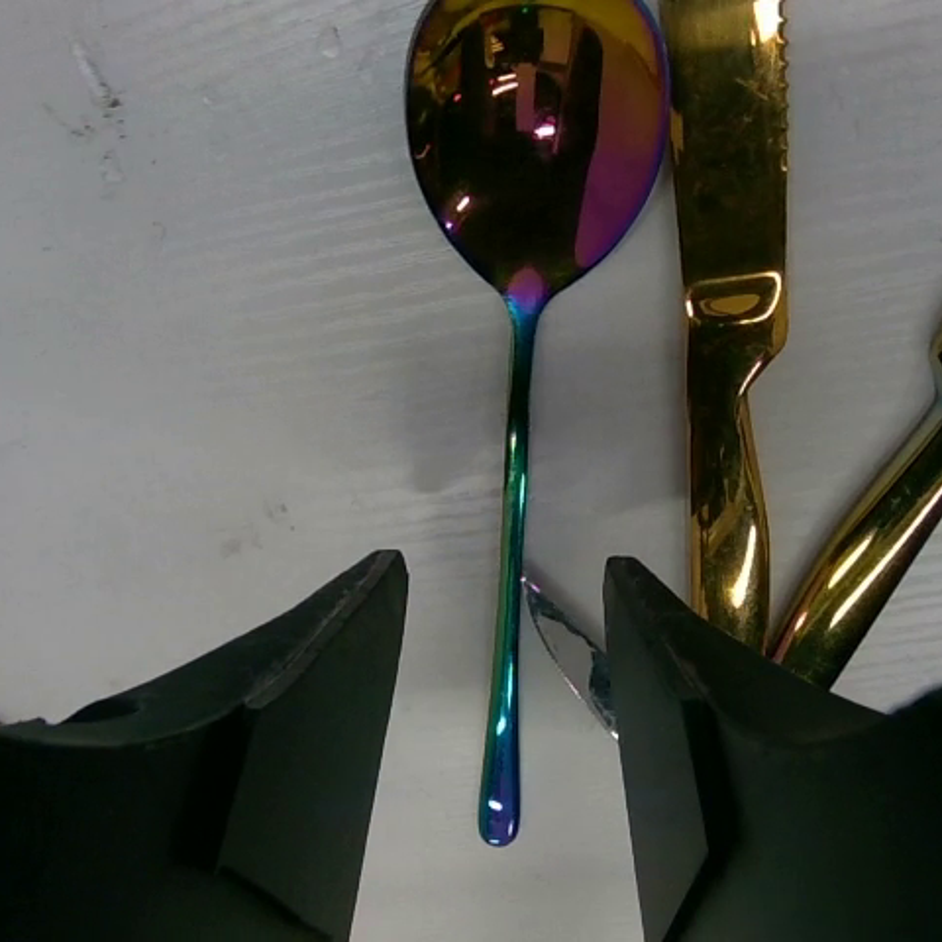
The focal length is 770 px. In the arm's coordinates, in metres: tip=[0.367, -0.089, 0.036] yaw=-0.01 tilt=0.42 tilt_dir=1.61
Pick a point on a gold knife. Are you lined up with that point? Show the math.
Gold knife: pixel (729, 69)
Where the gripper would land: (508, 527)
Offset right in the picture ≈ 0.036 m
Offset up in the picture ≈ 0.087 m
Picture right, in the arm's axes = (cos(yaw), sin(yaw)) = (cos(-0.01), sin(-0.01)) = (1.000, -0.010)
Picture up, in the arm's axes = (-sin(yaw), cos(yaw)) = (0.010, 1.000)
Move = offset right × picture right + offset up × picture up = 0.036 × (1.000, -0.010) + 0.087 × (0.010, 1.000) = (0.037, 0.087) m
Goal = tip + move = (0.367, -0.089) + (0.037, 0.087) = (0.404, -0.002) m
Length of the move = √(0.037² + 0.087²) = 0.095 m
Lined up (within 0.02 m)? 0.095 ≥ 0.02, so no
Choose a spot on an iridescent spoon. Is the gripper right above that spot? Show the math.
Iridescent spoon: pixel (536, 99)
Where the gripper would land: (508, 527)
Offset right in the picture ≈ 0.007 m
Offset up in the picture ≈ 0.083 m
Picture right, in the arm's axes = (cos(yaw), sin(yaw)) = (cos(-0.01), sin(-0.01)) = (1.000, -0.010)
Picture up, in the arm's axes = (-sin(yaw), cos(yaw)) = (0.010, 1.000)
Move = offset right × picture right + offset up × picture up = 0.007 × (1.000, -0.010) + 0.083 × (0.010, 1.000) = (0.008, 0.083) m
Goal = tip + move = (0.367, -0.089) + (0.008, 0.083) = (0.375, -0.006) m
Length of the move = √(0.008² + 0.083²) = 0.083 m
Lined up (within 0.02 m)? 0.083 ≥ 0.02, so no
